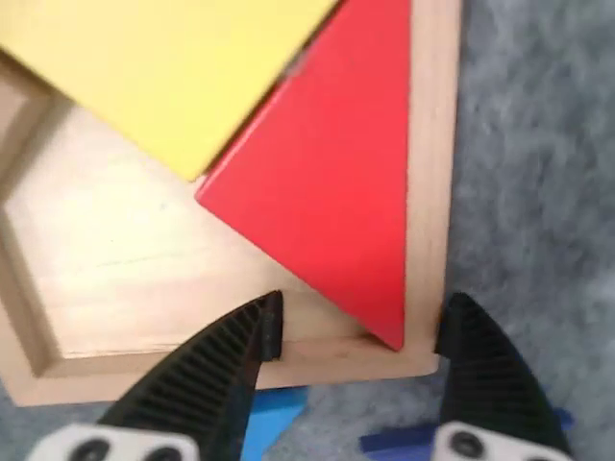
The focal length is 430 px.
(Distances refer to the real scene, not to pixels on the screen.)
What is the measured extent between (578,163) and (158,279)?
0.112 meters

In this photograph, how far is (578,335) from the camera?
0.129 m

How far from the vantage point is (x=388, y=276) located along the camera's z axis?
11.2 cm

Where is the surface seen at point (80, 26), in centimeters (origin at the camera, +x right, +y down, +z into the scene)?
(-4.6, -4.0, 8.4)

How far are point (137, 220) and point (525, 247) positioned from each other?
0.102 m

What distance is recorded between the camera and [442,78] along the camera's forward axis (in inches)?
3.70

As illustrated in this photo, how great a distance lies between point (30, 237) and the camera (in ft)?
0.366

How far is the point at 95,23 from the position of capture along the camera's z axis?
0.275ft

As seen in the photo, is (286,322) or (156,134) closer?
(156,134)

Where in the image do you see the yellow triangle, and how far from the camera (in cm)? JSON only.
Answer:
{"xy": [174, 66], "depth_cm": 8.7}

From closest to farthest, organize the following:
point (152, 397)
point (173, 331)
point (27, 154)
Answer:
point (152, 397) < point (27, 154) < point (173, 331)

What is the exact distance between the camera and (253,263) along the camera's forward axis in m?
0.118

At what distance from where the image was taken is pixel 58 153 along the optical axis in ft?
0.341

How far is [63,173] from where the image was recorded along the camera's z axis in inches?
4.16

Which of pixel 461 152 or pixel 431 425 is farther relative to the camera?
pixel 431 425

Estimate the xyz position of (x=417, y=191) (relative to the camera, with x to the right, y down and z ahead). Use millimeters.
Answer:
(24, -9, 104)

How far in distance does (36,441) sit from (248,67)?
0.443ft

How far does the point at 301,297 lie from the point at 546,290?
0.225 feet
